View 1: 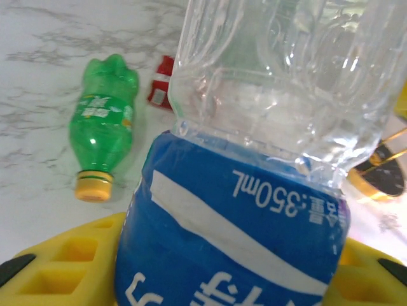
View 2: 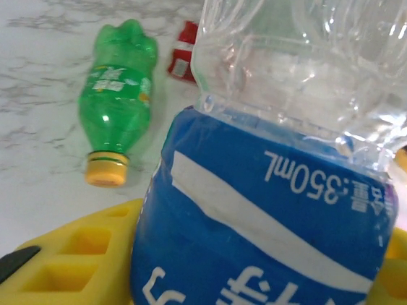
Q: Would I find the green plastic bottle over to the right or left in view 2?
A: left
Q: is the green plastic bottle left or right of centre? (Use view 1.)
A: left
